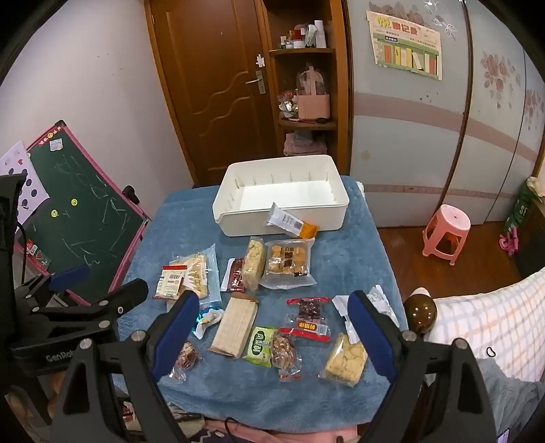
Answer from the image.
[request] What depth would a depth sensor at the camera report for the puffed-rice pack at pixel <345, 358>?
a) 268 mm b) 447 mm c) 746 mm
[reply] a)
[request] Please determine how far apart the white bin at pixel <238, 218> and the red packs at pixel <307, 318> are.
a) 980 mm b) 507 mm c) 262 mm
[reply] c)
[request] From where the camera stands, is the red packs at pixel <307, 318> or the white bin at pixel <238, 218> closer?
a) the red packs b) the white bin
[reply] a)
[request] Of point <152, 124> and point <320, 325>, which has the smaller depth?
a) point <152, 124> b) point <320, 325>
[reply] b)
[request] Now find how far point <162, 176> is from the puffed-rice pack at pixel <345, 358>.
a) 3253 mm b) 826 mm c) 1640 mm d) 416 mm
[reply] c)
